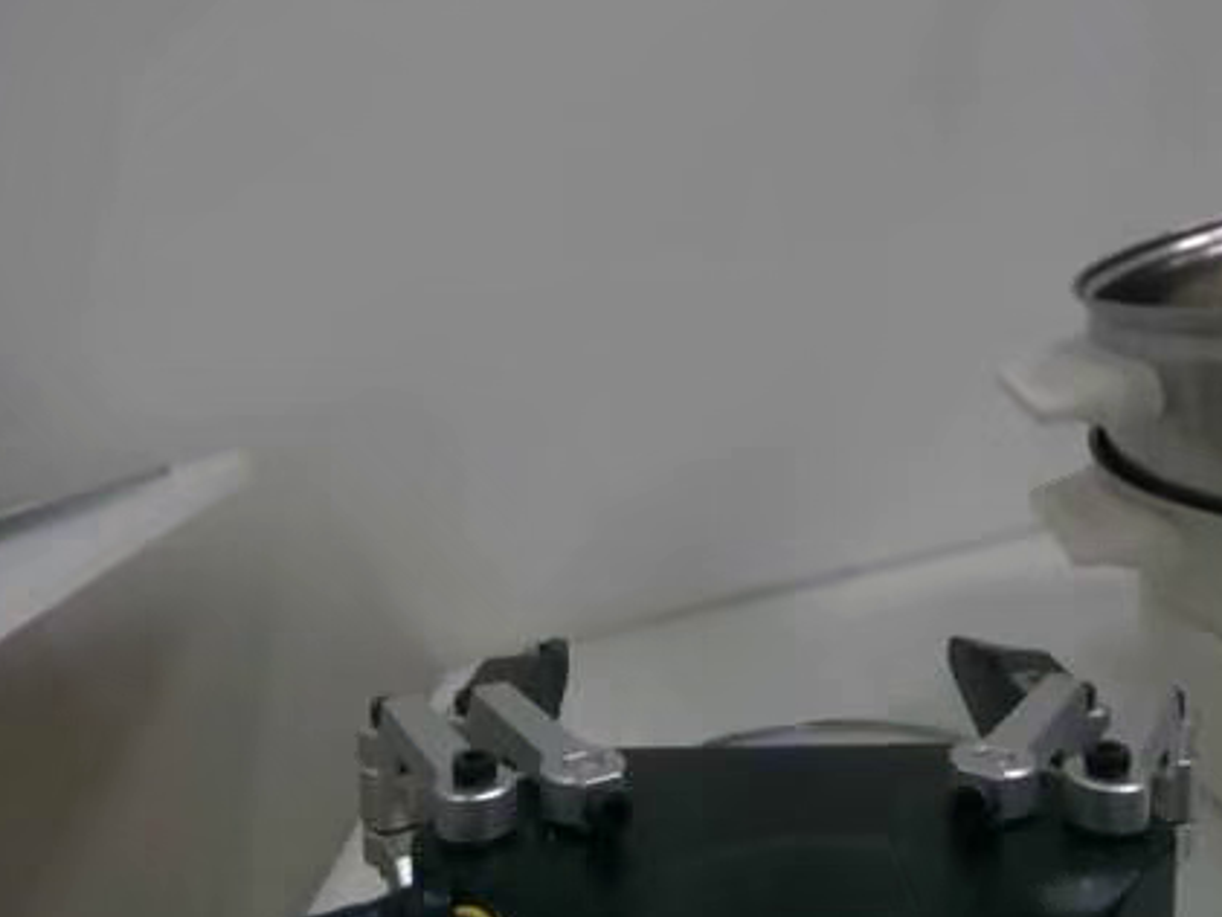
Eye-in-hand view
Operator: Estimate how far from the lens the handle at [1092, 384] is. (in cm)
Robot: The camera is 35.8 cm from the handle at [1092, 384].
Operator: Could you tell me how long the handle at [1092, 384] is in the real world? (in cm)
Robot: Approximately 6.1 cm.
